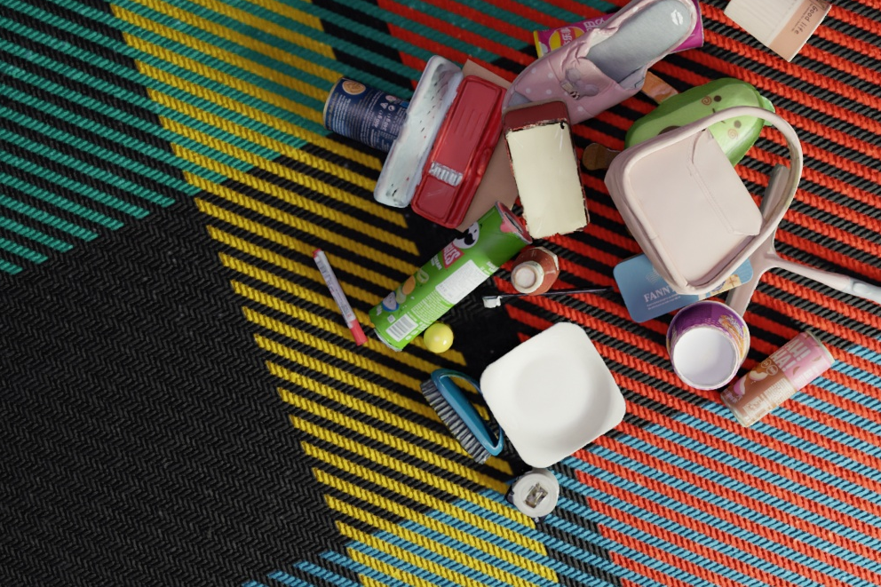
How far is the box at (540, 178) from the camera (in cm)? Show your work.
Edge pixels: (532, 103), (558, 235)
Real span across the line of sight ≈ 17.0 cm
Span in the image = √((558 - 532)² + (235 - 103)²) = 135 px
Focal length ≈ 810 px
Depth = focal length × real span / span in the image = 810 × 17.0 / 135 = 102.0 cm
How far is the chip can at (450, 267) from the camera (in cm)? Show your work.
Edge pixels: (377, 335), (519, 219)
Real span across the line of sight ≈ 24.4 cm
Span in the image = √((519 - 377)² + (335 - 219)²) = 183 px
Depth = focal length × real span / span in the image = 810 × 24.4 / 183 = 108.0 cm
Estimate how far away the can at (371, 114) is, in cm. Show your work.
Edge pixels: (327, 99), (401, 129)
Real span across the line of sight ≈ 10.6 cm
Span in the image = √((401 - 327)² + (129 - 99)²) = 80 px
Depth = focal length × real span / span in the image = 810 × 10.6 / 80 = 107.3 cm
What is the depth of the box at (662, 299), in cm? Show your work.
Edge pixels: (625, 306), (748, 259)
Real span across the line of sight ≈ 17.3 cm
Span in the image = √((748 - 625)² + (306 - 259)²) = 132 px
Depth = focal length × real span / span in the image = 810 × 17.3 / 132 = 106.2 cm
